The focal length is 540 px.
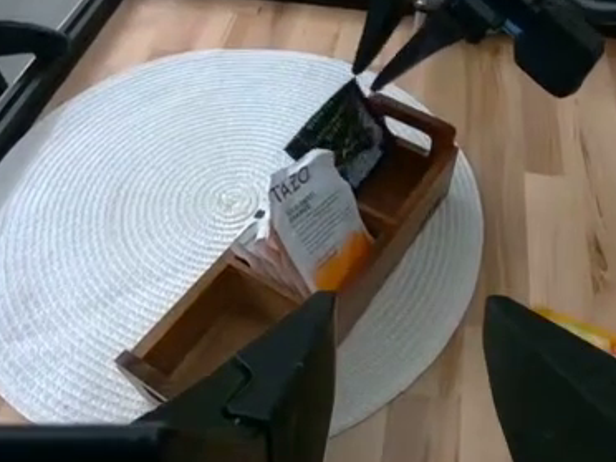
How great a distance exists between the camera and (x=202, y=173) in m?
0.435

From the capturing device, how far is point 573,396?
0.067 metres

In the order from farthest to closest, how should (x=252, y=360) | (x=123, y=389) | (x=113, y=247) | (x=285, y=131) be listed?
(x=285, y=131) > (x=113, y=247) > (x=123, y=389) > (x=252, y=360)

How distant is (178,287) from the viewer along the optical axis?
1.231 ft

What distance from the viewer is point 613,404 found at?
0.060m

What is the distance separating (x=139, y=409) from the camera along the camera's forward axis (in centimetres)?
32.8

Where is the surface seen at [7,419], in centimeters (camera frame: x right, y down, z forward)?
(-17.3, 11.0, 33.3)

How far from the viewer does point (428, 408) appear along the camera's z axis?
31.8 centimetres

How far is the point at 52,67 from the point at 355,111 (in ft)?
0.988

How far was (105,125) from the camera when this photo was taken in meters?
0.472

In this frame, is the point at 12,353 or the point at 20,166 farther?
the point at 20,166

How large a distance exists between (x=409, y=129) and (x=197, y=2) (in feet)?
0.984

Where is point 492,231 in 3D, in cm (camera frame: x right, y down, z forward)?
(13.9, 0.0, 39.0)

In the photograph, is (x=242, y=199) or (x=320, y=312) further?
(x=242, y=199)

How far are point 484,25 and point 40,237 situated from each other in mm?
331

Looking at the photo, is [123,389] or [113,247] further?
[113,247]

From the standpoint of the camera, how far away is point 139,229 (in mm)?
406

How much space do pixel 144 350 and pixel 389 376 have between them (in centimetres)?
14.3

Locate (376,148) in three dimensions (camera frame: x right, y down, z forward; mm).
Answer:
(51, -61, 390)

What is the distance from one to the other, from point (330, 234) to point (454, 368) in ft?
0.382

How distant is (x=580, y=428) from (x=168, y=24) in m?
0.583

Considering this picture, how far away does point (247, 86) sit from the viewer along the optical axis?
496 mm

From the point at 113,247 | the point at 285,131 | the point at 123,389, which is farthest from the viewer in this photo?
the point at 285,131
